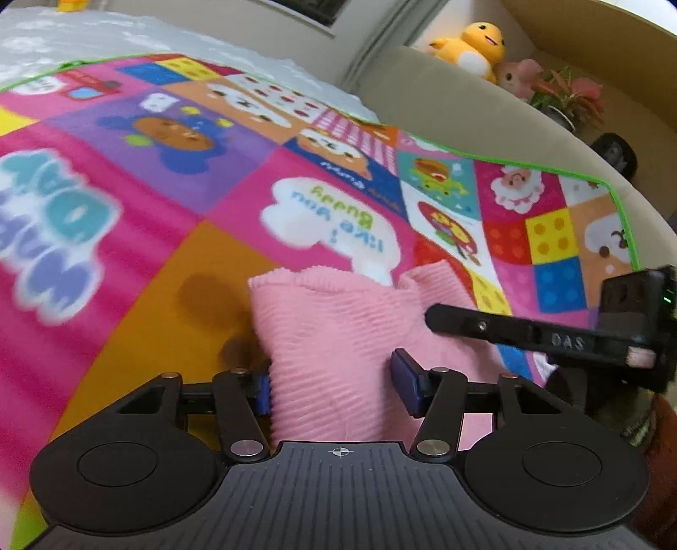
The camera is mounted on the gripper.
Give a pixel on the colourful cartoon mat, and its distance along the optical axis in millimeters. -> (169, 254), 158 millimetres
